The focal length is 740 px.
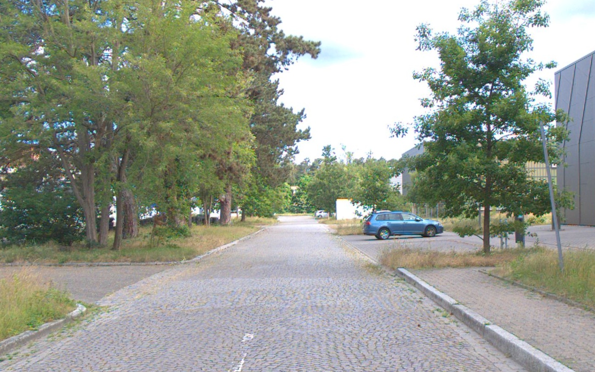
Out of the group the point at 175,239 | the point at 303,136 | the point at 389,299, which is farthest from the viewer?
the point at 303,136

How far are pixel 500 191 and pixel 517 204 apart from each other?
60 centimetres

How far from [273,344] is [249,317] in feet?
7.83

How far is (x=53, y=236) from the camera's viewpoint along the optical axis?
2716cm

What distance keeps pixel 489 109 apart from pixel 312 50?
1806cm

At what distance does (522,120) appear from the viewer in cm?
1950

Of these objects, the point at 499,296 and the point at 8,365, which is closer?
the point at 8,365

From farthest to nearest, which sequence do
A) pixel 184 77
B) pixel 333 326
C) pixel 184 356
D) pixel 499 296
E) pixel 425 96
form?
pixel 184 77 → pixel 425 96 → pixel 499 296 → pixel 333 326 → pixel 184 356

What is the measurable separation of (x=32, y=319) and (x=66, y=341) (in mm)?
1374

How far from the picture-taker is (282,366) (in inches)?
286

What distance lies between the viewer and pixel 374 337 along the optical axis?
917cm

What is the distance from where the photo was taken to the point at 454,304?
38.5 ft

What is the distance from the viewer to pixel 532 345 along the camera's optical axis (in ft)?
26.3

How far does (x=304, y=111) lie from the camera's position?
62.8 metres

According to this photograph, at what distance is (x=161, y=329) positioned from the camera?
10171 mm

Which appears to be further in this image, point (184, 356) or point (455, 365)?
point (184, 356)

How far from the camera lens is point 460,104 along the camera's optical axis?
65.1 feet

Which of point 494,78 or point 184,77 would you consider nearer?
point 494,78

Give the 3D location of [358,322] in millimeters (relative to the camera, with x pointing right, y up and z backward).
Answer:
(876, -1848, -10523)

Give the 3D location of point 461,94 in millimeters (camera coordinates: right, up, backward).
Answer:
(4542, 2414, -20510)

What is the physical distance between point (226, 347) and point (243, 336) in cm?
66

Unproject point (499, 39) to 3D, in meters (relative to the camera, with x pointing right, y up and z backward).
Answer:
(5.49, 3.79, -20.18)

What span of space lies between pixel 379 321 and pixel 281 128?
46536 mm
